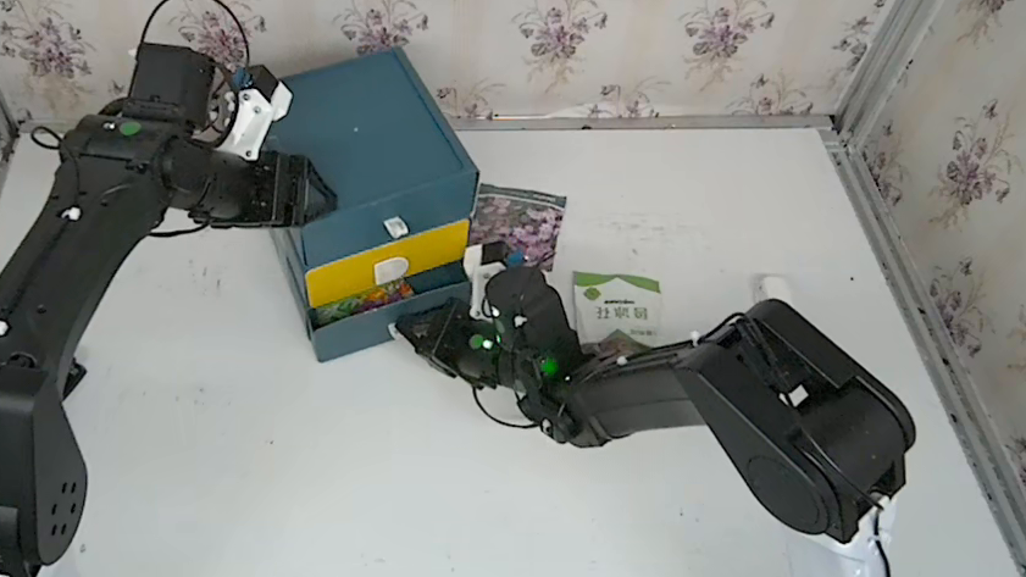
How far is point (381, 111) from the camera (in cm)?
93.5
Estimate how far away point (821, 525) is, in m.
0.525
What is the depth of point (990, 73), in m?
1.011
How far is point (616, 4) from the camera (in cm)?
113.7
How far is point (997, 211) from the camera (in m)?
1.008
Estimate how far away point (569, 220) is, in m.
1.132
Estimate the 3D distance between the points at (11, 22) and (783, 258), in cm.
101.1
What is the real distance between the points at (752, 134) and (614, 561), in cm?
66.0
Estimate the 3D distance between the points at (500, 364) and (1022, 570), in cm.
55.5
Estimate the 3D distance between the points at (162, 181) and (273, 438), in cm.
53.3
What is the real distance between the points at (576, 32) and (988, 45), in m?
0.466
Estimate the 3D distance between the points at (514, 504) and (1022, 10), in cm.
75.5
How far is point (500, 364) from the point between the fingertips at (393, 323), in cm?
16.6
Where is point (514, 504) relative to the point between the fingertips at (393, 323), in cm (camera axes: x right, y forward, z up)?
12.2, -7.3, -17.2
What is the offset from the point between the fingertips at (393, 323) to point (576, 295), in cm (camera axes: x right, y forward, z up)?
21.3, 7.0, 2.4
